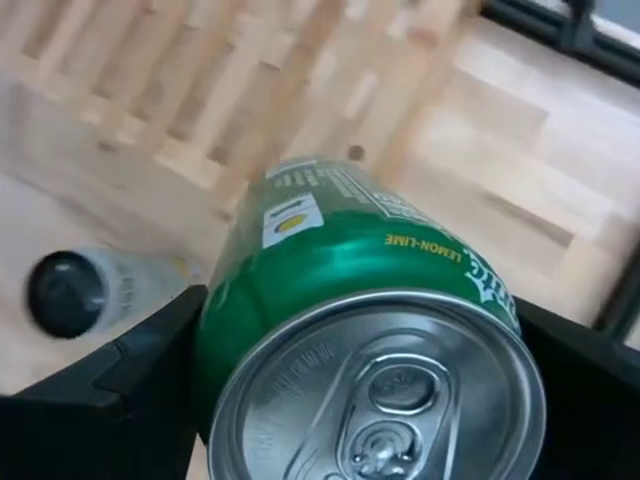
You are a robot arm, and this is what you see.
Determine whether the green soda can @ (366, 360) is within 7 centimeters of the end-effector fingertips. True or false?
True.
